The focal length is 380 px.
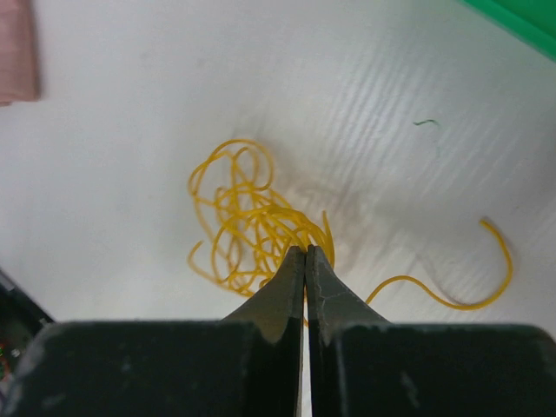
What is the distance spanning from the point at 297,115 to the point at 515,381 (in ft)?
0.550

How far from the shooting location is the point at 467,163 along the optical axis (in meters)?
0.151

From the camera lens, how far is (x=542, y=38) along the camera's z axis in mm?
101

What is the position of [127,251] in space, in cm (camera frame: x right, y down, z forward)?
(-11.0, 3.2, 28.4)

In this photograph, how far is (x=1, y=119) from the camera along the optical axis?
1.059ft

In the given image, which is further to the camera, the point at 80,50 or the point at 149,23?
the point at 80,50

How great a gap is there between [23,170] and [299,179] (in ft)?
0.845

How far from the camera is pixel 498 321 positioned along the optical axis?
16.1 cm

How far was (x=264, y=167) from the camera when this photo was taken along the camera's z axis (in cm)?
20.3

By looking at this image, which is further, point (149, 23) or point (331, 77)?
point (149, 23)

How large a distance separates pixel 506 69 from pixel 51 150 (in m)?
0.306

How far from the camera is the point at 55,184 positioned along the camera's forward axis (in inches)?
12.14

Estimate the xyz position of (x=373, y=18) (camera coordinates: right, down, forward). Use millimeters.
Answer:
(41, -81, 156)

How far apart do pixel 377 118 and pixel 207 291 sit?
157 millimetres

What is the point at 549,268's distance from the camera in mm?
144

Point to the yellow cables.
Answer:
(247,226)

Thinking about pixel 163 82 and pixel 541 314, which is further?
pixel 163 82

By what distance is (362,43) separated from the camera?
161 mm
